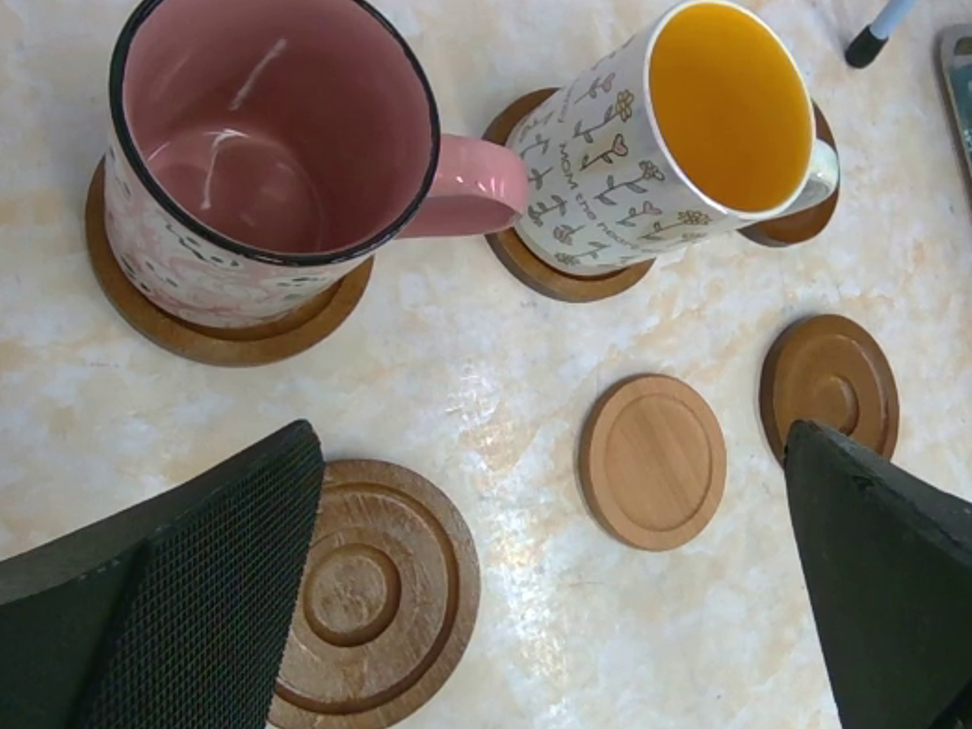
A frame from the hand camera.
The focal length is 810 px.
Are my fingertips within 0.3 metres of the pink mug @ (285,160)? Return a boolean.
true

What lateral offset separates the white flower-patterned mug @ (684,106) from the gripper's fingertips?
right 0.058 metres

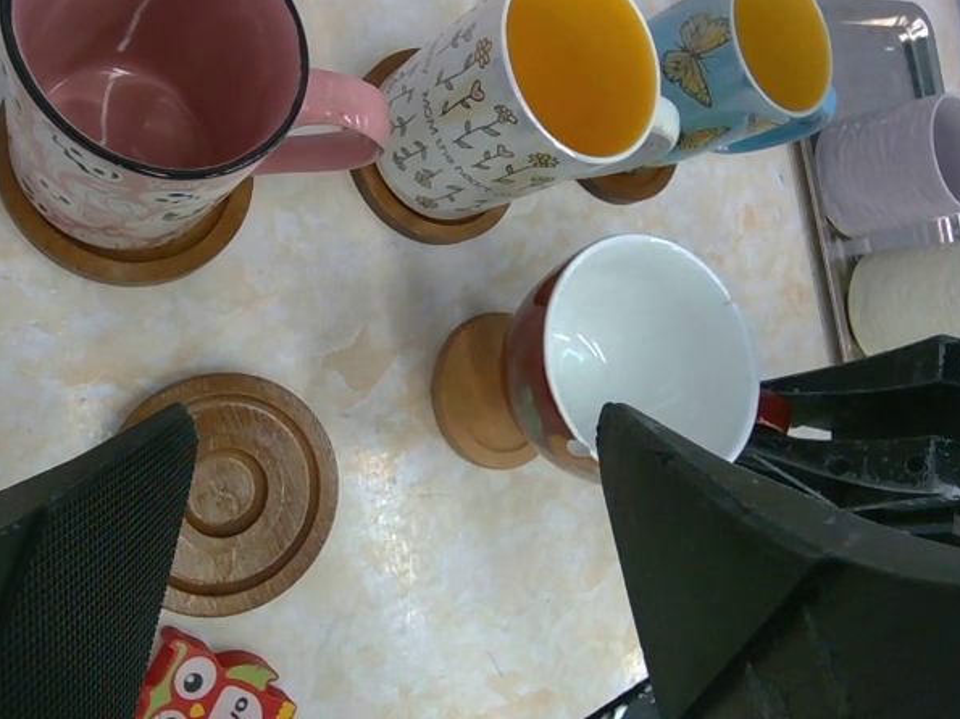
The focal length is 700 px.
Are my fingertips within 0.07 metres of the patterned mug @ (505,73)? Return a boolean.
false

What lateral offset separates the grooved coaster @ (262,492) from the gripper's fingertips?
left 0.063 metres

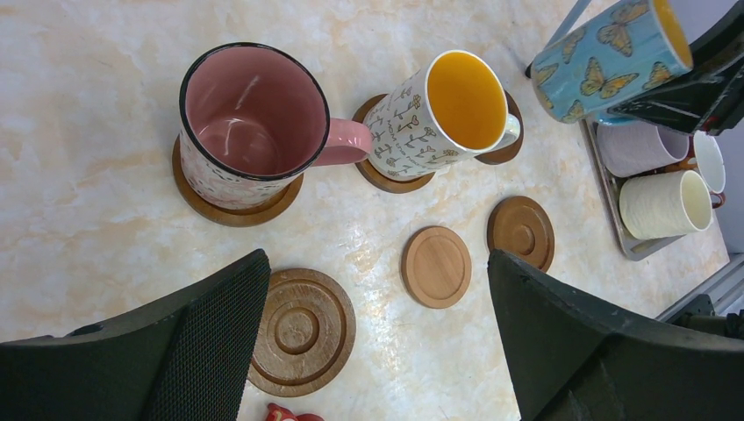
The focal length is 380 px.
Are my fingertips within 0.1 metres of the pink mug @ (261,132)? Return a boolean.
false

What lateral offset separates the blue mug @ (624,53) from the gripper's fingertips?
right 0.211 metres

